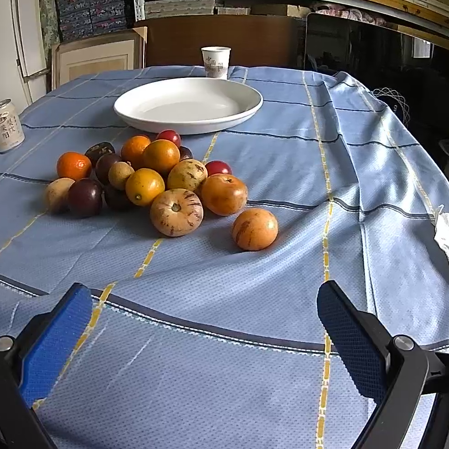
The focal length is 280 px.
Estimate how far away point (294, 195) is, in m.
0.302
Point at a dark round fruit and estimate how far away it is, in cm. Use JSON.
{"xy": [86, 192], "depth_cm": 26.7}
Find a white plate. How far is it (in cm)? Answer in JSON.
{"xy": [187, 105], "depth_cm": 50.8}
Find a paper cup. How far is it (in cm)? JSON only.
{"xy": [215, 58], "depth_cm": 61.9}
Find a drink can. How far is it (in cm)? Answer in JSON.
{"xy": [2, 120], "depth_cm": 39.4}
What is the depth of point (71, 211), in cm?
27.6
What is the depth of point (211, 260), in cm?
22.9
